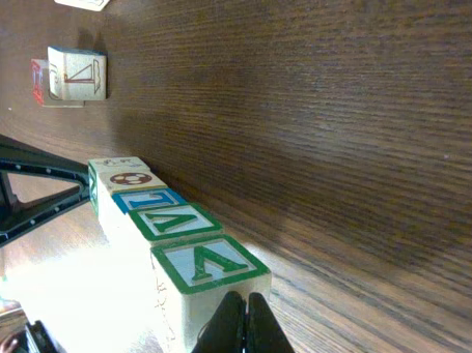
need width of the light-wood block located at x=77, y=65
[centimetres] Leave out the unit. 3.5
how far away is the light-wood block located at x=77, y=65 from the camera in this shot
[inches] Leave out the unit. 8.6
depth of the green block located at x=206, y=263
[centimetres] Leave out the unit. 10.7
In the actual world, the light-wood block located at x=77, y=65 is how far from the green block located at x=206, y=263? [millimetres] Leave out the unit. 180
